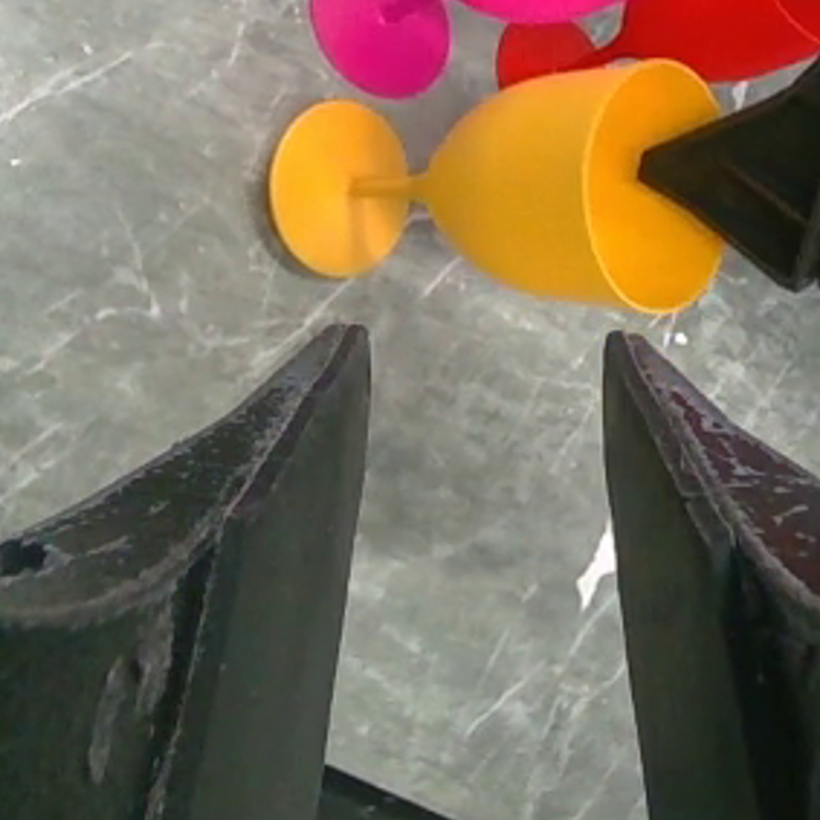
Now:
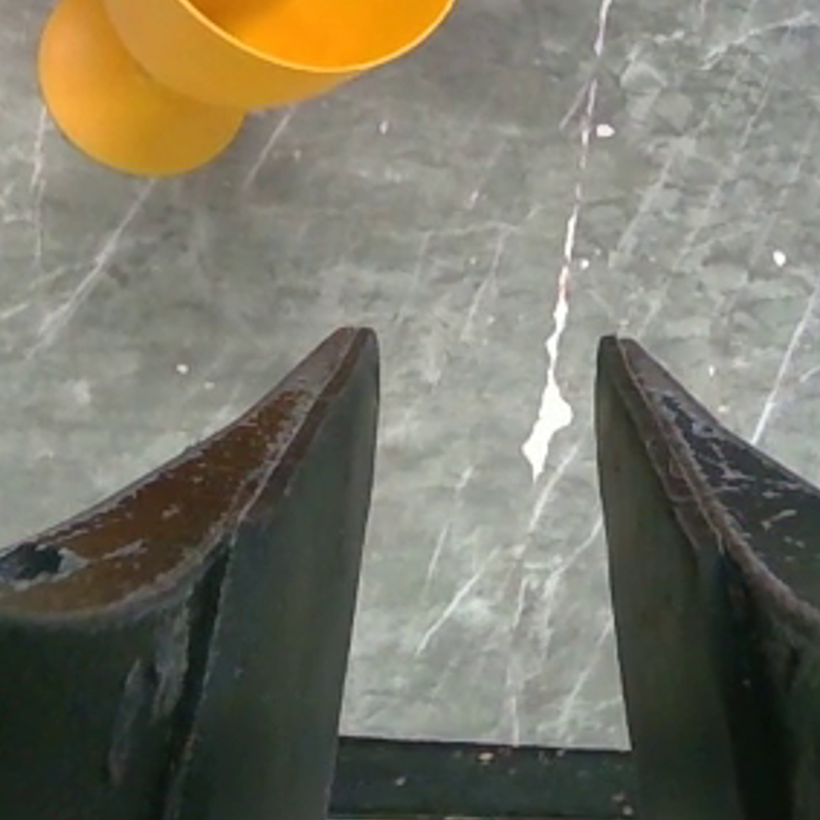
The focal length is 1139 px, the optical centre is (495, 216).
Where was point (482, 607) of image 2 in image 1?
[522, 711]
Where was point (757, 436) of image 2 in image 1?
hidden
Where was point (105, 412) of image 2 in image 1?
hidden
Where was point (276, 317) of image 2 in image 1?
[420, 410]
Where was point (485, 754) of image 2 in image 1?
out of view
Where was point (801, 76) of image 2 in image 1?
out of view
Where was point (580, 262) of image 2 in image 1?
hidden
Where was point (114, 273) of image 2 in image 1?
[315, 335]
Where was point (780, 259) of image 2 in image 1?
hidden
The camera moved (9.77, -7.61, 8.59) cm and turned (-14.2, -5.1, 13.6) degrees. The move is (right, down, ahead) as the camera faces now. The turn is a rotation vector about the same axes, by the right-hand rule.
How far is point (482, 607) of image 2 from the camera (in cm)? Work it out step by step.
In image 1: (522, 711)
Lens distortion: small
With the camera's turn undone = (522, 711) rotated by (14.2, 5.1, -13.6) degrees = (695, 378)
Disparity in y = 378 - 607 = -229 px
Pixels from centre = 378 - 216 = 162 px
Depth = (focal length * move down - pixels from centre * move ahead) / disparity = (1139 * (-7.61) - 162 * 8.59) / (-229) = (-8667.79 - 1391.58) / (-229) = -10059.37 / (-229) = 43.9 cm
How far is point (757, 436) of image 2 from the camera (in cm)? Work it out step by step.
In image 1: hidden, so can't triangulate
Estimated depth ~ 52.1 cm
